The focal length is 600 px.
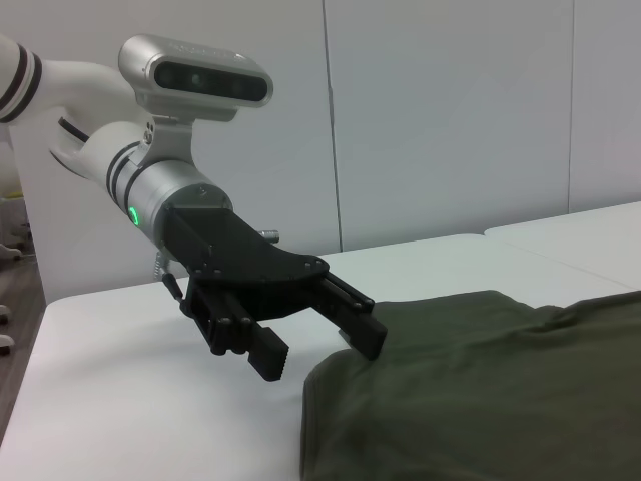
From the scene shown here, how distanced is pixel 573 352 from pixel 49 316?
0.556 m

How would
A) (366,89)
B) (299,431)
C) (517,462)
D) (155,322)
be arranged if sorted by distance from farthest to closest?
1. (366,89)
2. (155,322)
3. (299,431)
4. (517,462)

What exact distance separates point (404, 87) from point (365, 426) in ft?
1.865

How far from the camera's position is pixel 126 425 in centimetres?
45.6

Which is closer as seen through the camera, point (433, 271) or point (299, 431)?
point (299, 431)

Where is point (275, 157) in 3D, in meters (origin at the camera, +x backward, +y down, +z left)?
(-0.829, -0.115, 0.069)

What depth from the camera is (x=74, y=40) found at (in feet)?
2.357

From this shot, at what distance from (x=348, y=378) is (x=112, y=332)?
29.0 cm

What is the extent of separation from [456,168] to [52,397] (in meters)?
0.635

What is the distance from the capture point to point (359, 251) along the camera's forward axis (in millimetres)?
872

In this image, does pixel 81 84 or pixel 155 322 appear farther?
pixel 155 322

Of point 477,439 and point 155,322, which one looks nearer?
point 477,439

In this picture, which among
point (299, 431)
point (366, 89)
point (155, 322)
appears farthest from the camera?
point (366, 89)

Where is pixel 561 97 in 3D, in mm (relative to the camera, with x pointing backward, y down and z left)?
(-938, -221, -360)

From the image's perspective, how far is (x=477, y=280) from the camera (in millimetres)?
711

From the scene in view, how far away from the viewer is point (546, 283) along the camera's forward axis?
0.681m

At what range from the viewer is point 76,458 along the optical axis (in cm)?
41.9

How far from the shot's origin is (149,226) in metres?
0.426

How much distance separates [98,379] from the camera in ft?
1.750

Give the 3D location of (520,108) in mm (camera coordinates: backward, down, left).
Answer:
(-922, -201, -292)

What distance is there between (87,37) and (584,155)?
2.455 feet

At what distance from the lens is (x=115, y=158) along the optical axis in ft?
1.506

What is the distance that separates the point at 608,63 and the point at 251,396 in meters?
0.787
